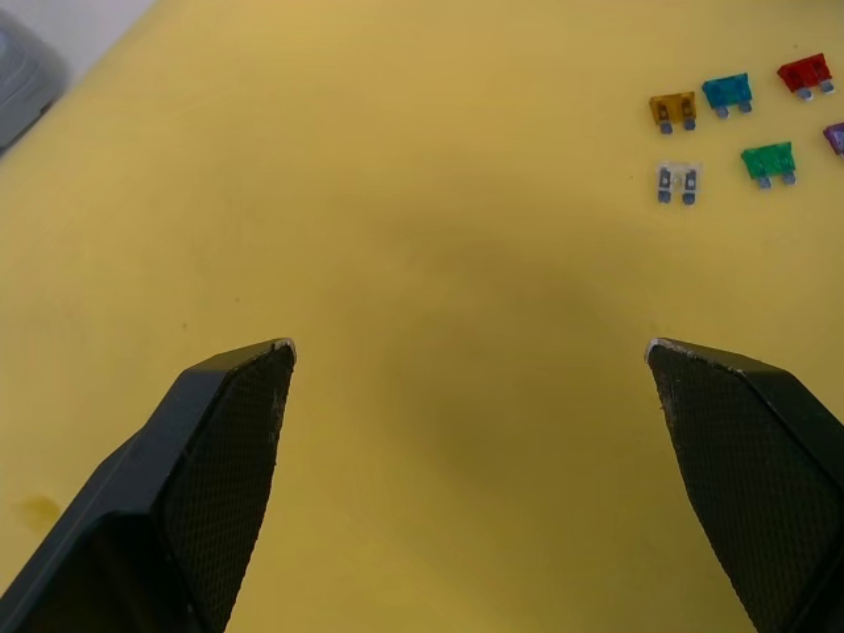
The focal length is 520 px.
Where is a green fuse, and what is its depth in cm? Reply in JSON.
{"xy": [769, 161], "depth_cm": 19.0}
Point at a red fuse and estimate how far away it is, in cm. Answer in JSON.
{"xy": [810, 73], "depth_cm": 20.1}
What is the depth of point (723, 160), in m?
0.194
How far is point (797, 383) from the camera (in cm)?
7.2
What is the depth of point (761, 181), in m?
0.188
